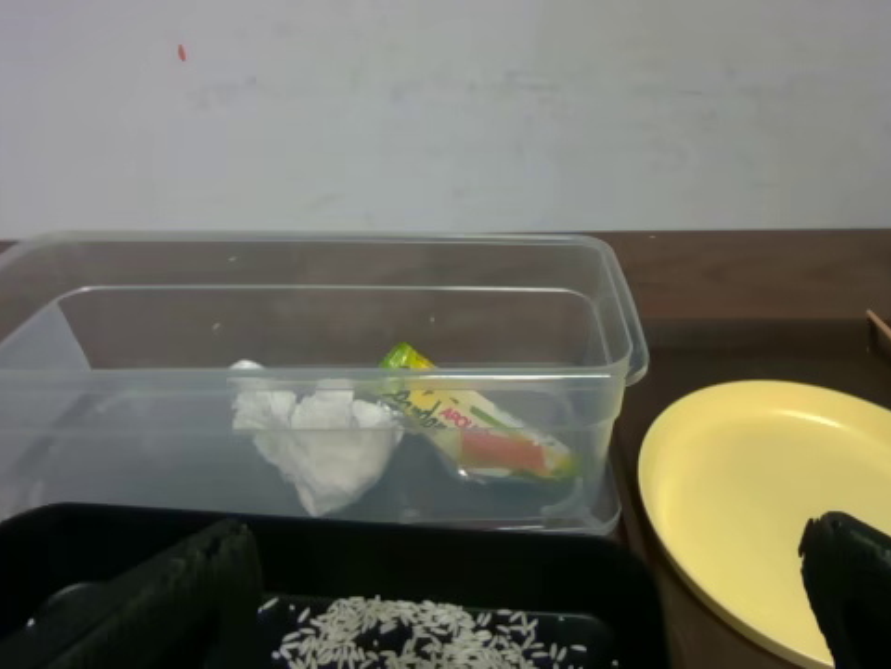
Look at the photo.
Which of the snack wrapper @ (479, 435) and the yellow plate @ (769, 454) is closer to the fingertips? The nearer one: the snack wrapper.
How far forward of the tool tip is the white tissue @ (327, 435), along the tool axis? Roughly 14.1cm.
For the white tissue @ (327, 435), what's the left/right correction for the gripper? Roughly 8.5cm left for the white tissue @ (327, 435).
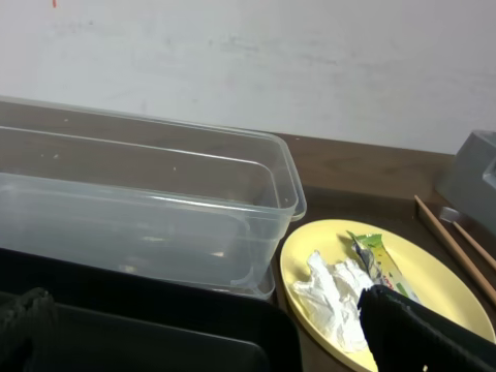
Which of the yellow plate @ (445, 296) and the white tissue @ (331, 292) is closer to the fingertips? The nearer one: the white tissue.
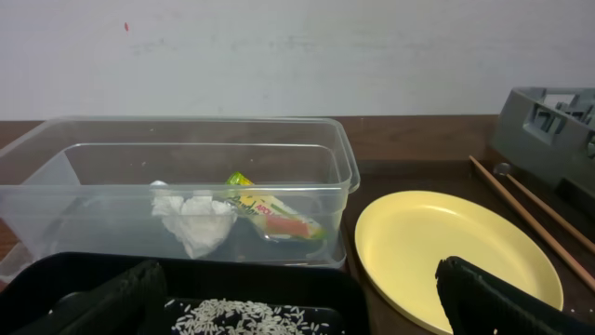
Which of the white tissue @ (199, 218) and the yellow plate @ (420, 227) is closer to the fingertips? The nearer one: the white tissue.
